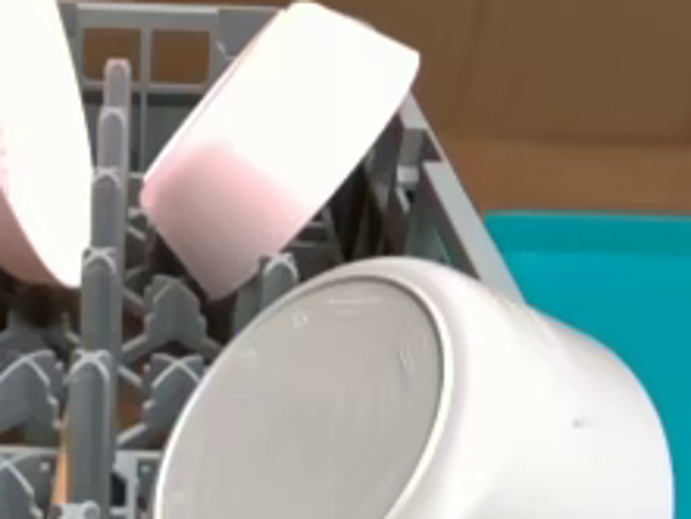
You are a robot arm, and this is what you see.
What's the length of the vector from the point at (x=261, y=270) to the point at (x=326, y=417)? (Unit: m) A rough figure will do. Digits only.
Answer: 0.13
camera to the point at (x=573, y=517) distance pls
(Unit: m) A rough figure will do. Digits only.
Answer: 0.19
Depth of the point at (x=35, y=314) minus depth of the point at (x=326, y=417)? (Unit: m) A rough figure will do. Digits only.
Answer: 0.16
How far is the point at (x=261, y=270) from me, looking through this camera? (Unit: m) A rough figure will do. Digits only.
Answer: 0.34
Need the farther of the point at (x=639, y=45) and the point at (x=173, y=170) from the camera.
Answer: point at (x=639, y=45)
